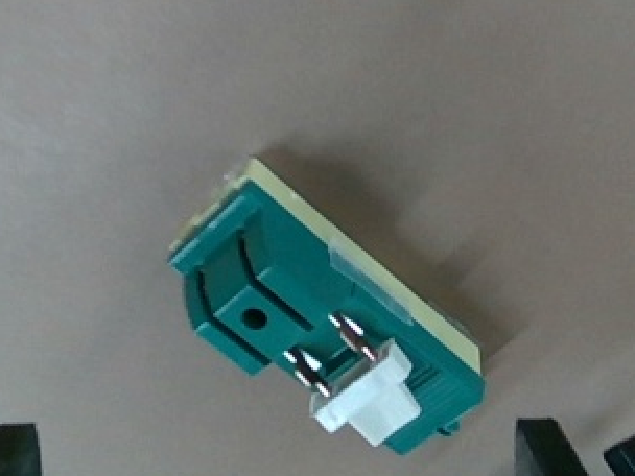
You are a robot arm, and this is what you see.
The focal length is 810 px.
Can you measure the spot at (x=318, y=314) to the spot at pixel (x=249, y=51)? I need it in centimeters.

about 9.0 cm

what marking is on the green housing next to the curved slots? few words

a small round black hole

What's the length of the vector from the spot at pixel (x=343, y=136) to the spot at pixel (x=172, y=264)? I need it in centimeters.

about 7.5 cm

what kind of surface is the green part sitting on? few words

a plain greyish-brown flat surface

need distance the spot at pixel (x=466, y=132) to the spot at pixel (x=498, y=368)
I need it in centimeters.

about 10.3 cm

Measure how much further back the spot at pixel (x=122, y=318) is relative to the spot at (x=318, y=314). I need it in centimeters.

about 6.6 cm

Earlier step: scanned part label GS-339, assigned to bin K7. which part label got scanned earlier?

The scanned part label was GS-339.

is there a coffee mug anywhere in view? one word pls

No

